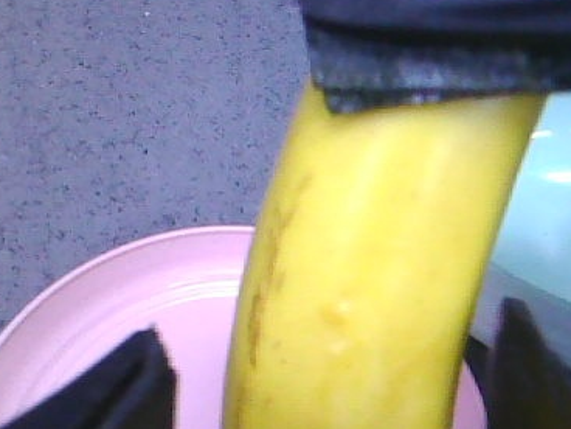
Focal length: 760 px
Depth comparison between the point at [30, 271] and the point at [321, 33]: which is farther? the point at [30, 271]
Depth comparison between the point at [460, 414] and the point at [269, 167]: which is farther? the point at [269, 167]
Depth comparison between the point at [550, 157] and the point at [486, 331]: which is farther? the point at [550, 157]
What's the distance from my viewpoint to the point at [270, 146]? 42.8 cm
